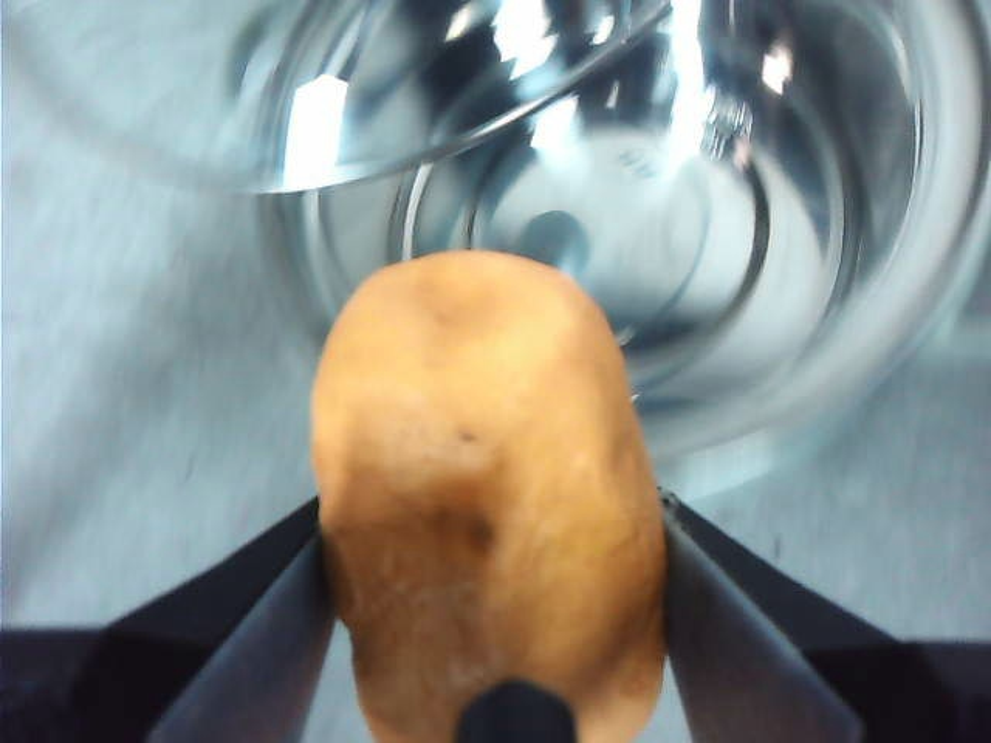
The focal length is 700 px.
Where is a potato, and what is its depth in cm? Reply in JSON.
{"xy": [490, 510], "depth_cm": 8.8}
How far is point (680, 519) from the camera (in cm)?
11.6
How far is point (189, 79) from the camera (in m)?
0.444
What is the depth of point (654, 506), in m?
0.111
